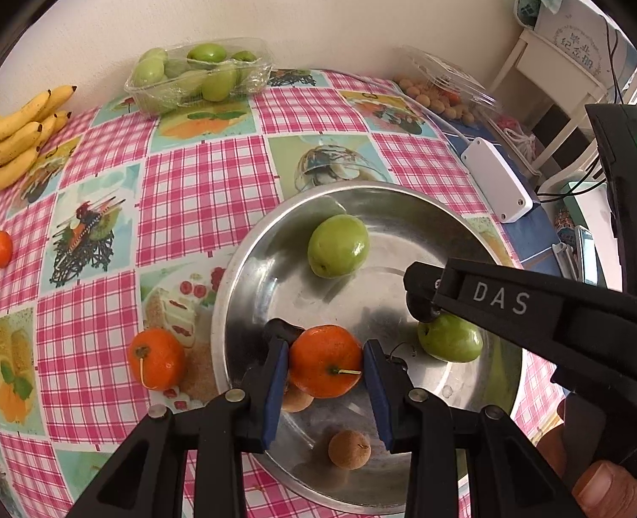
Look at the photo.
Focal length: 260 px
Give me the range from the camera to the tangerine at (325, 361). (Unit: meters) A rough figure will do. 0.11 meters.
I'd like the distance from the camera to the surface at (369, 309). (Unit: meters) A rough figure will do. 0.18 meters.
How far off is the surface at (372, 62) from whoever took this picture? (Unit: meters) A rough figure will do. 0.36 meters.
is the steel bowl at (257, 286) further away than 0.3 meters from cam No.
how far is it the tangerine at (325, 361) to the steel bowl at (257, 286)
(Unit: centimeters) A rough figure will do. 7 centimeters.
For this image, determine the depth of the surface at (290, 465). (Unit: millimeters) 104 millimeters.
